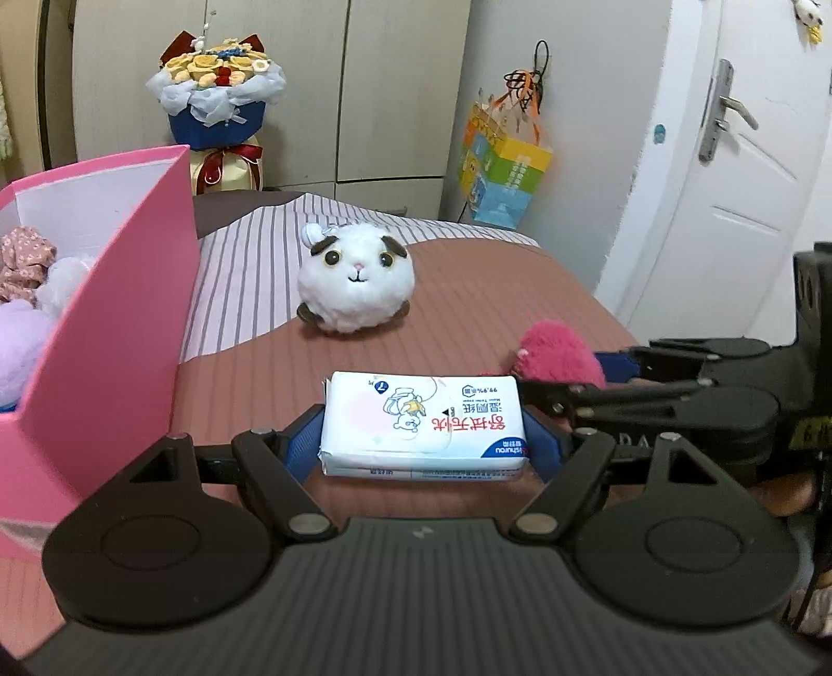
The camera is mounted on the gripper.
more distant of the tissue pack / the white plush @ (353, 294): the white plush
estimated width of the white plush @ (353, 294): 72 mm
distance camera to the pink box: 95 mm
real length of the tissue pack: 74 mm
